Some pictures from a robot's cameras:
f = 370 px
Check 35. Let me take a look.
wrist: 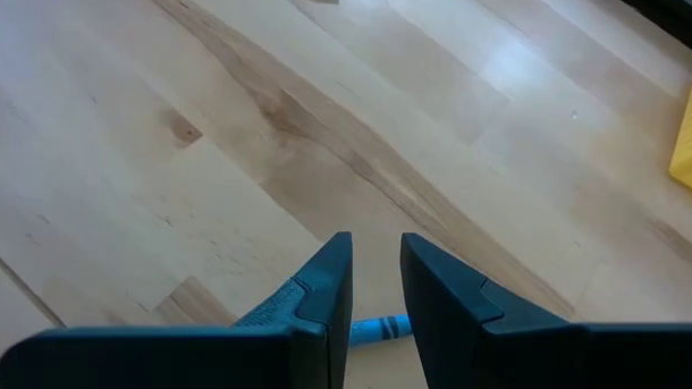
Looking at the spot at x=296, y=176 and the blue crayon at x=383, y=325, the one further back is the spot at x=296, y=176.
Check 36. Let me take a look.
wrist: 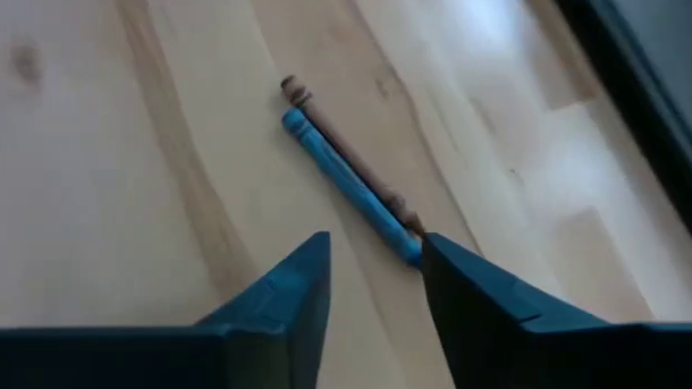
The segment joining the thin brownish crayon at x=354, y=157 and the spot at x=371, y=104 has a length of 30 mm.
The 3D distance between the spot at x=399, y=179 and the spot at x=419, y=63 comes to 65 mm.
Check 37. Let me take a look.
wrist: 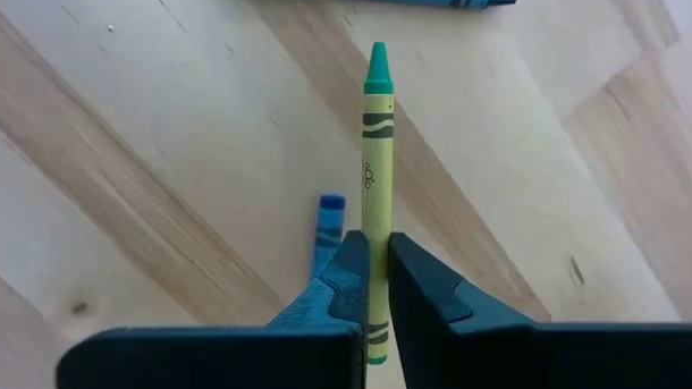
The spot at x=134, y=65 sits 112 mm from the camera.
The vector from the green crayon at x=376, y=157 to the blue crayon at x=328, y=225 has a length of 34 mm.
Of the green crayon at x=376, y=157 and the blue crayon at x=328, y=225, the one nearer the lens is the green crayon.
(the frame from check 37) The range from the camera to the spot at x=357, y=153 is 124 mm.
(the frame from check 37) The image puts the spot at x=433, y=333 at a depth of 66 mm.
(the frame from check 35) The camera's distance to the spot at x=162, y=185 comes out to 158 mm.
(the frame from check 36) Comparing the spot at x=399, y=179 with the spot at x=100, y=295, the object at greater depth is the spot at x=399, y=179.
